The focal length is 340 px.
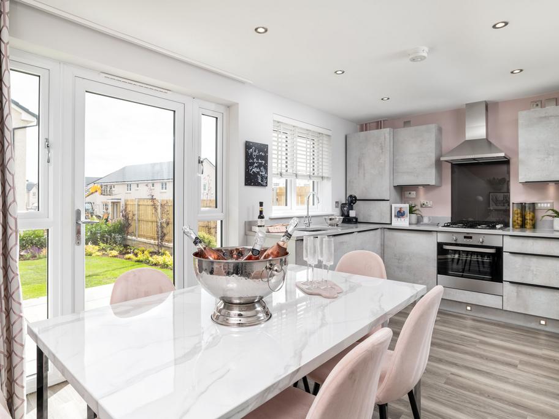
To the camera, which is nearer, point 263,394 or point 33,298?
point 263,394

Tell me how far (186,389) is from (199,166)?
99.3 inches

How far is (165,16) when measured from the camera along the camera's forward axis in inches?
84.6

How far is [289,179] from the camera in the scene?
421 cm

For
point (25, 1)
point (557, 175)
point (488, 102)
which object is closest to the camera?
point (25, 1)

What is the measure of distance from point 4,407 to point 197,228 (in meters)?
2.41

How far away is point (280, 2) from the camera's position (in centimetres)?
202

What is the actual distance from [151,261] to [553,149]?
4.03 m

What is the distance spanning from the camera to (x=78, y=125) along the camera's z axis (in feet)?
7.66

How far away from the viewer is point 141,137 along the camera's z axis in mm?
2735

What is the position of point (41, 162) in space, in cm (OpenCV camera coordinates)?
(-156, -31, 219)

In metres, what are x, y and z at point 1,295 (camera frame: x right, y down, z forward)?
(-1.53, 0.47, 1.83)

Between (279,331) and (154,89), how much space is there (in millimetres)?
2381

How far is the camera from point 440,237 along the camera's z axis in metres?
3.95

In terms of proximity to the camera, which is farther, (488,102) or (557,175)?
(488,102)

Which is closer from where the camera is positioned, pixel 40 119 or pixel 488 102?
pixel 40 119

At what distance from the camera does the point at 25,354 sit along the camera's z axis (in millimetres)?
1969

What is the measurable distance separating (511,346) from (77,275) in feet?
11.6

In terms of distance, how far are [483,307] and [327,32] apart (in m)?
3.21

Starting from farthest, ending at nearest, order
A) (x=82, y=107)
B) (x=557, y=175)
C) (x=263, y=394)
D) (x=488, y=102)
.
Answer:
(x=488, y=102) → (x=557, y=175) → (x=82, y=107) → (x=263, y=394)

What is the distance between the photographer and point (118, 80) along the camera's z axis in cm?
255

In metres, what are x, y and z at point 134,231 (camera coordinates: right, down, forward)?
(-1.16, 0.18, 2.69)

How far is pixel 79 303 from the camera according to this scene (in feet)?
7.81
